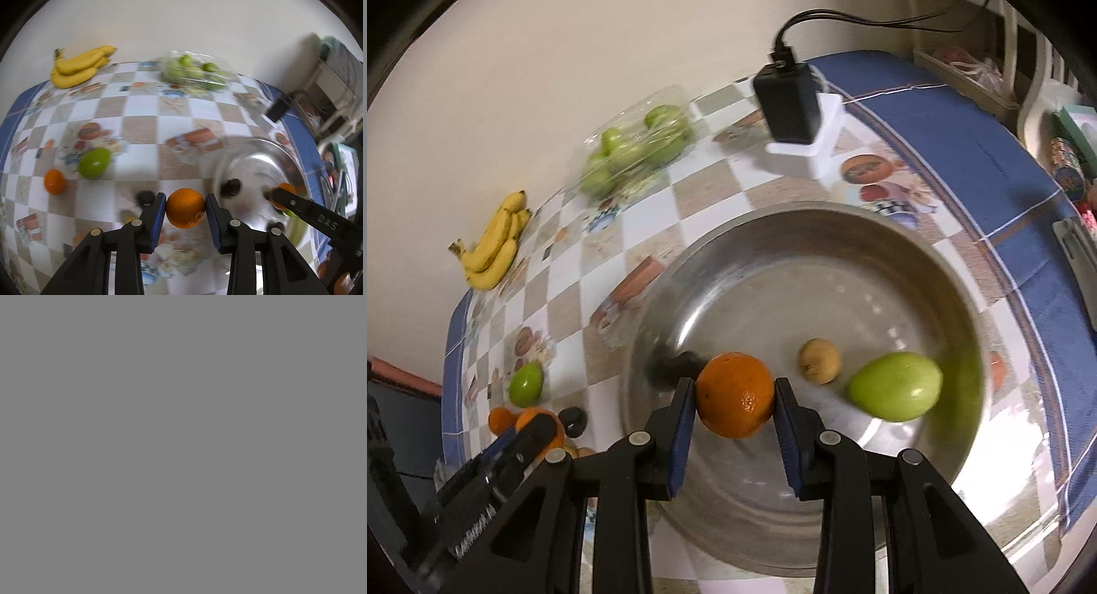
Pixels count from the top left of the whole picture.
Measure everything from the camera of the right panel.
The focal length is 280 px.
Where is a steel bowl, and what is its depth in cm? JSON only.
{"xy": [823, 219], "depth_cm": 17.1}
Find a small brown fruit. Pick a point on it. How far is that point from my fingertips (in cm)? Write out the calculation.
Where the fingertips would meet: at (732, 391), depth: about 12.9 cm
Small brown fruit: at (819, 359), depth: about 14.6 cm
Forward = object depth - fingertip depth = 14.6 - 12.9 = 1.7 cm
Right of the fingertips: about 4.7 cm
Down from the fingertips: about -1.2 cm
Total distance = sqrt(forward^2 + right^2 + down^2) = sqrt(1.7^2 + 4.7^2 + (-1.2)^2) = 5.1 cm
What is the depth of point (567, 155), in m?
0.359
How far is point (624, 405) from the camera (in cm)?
17.1
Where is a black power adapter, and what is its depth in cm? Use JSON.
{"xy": [789, 108], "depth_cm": 16.2}
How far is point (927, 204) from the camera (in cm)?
17.0
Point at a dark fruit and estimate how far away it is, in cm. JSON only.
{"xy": [682, 364], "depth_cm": 17.8}
